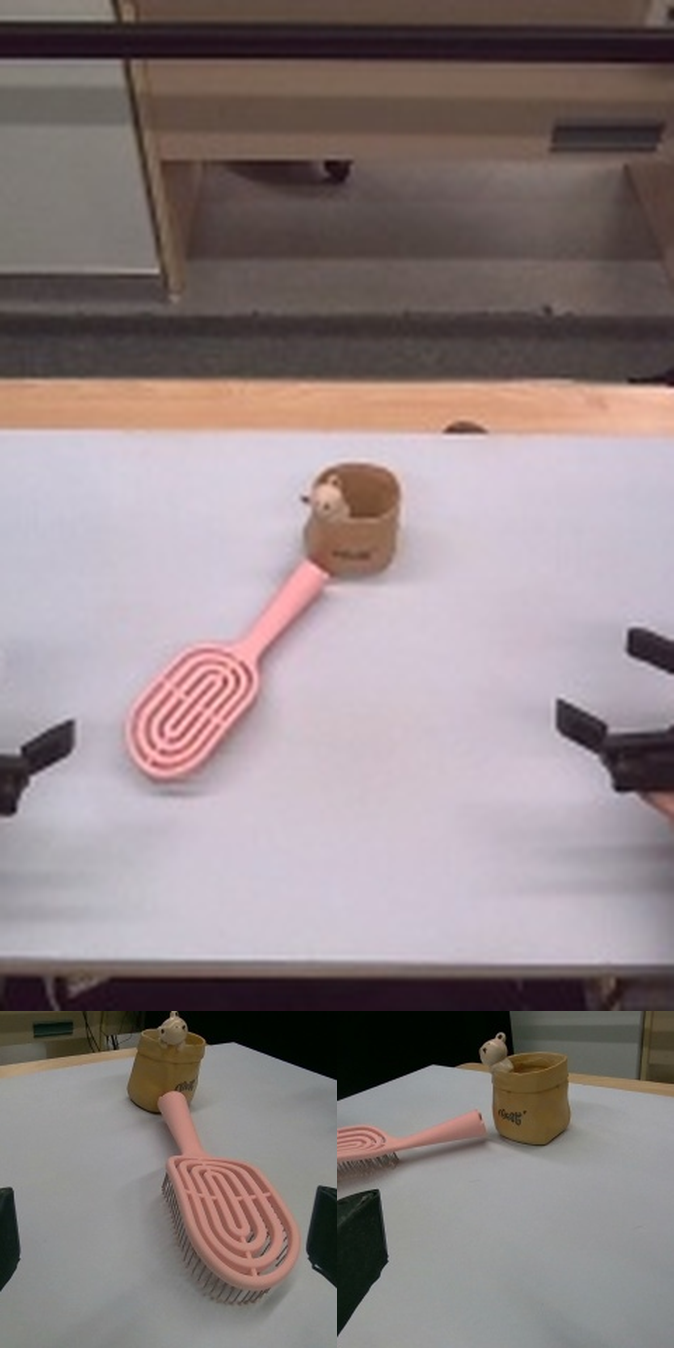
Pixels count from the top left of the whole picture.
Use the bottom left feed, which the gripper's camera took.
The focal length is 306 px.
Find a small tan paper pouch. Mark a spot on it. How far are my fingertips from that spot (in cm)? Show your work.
Where the fingertips would meet: pixel (156, 1199), depth ≈ 11.4 cm
Small tan paper pouch: pixel (166, 1069), depth ≈ 32.9 cm
Forward = object depth - fingertip depth = 32.9 - 11.4 = 21.5 cm
Right of the fingertips ≈ 2.9 cm
Down from the fingertips ≈ -12.7 cm
Distance = √(forward² + right² + down²) = √(21.5² + 2.9² + (-12.7)²) = 25.1 cm
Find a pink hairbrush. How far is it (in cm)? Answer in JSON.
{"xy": [226, 1215], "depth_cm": 19.1}
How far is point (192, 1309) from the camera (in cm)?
17.4
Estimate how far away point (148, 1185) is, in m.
0.256
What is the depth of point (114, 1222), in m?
0.219
